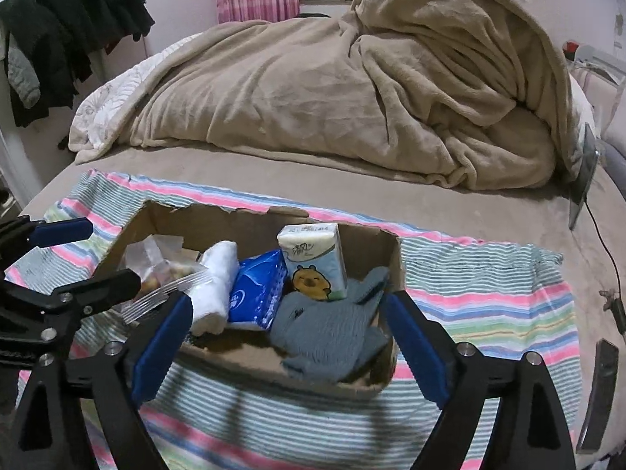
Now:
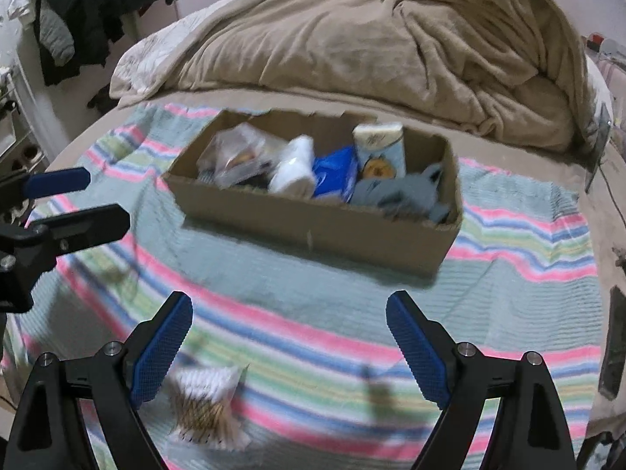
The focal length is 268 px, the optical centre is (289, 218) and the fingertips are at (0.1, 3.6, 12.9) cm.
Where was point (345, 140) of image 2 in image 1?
[273, 241]
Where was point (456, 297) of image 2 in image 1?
[406, 415]
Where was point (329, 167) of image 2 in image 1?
[251, 280]
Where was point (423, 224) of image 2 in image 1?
[339, 385]
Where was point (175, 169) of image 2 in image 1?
[99, 276]
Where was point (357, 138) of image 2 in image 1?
[282, 245]
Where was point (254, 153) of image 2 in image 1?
[159, 279]
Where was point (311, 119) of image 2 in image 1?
[234, 215]
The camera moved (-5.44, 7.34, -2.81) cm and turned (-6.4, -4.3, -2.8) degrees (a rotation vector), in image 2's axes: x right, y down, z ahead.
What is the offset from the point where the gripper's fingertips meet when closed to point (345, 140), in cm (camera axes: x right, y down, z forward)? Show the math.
Same point in image 1: (273, 241)
Lens distortion: small
Without the rotation = (273, 241) rotated by (6.4, 4.3, 2.8) degrees = (293, 211)
Shift in y = 211 − 140 = 71 px
Pixels from centre = 211 − 218 = -7 px
Depth = (focal length × move down − pixels from centre × move ahead) ÷ shift = (268 × 7.34 − (-7) × (-2.81)) ÷ 71 = (1967.12 − 19.67) ÷ 71 = 1947.45 ÷ 71 = 27.4 cm
Right of the camera ≈ 6.1 cm
Down from the camera ≈ -8.5 cm
From the fingertips = (right, down, depth) − fingertips = (6.1, -8.5, 27.4) − (0.1, 3.6, 12.9) = (6.0, -12.1, 14.5) cm
Between the fingers? no
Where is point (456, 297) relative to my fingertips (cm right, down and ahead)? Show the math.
Same point in image 1: (406, 415)
Lens distortion: too large to triangulate
Depth ≈ 18.3 cm
Right of the camera ≈ 13.8 cm
Down from the camera ≈ 6.5 cm
From the fingertips = (right, down, depth) − fingertips = (13.8, 6.5, 18.3) − (0.1, 3.6, 12.9) = (13.7, 2.9, 5.4) cm
Between the fingers? no
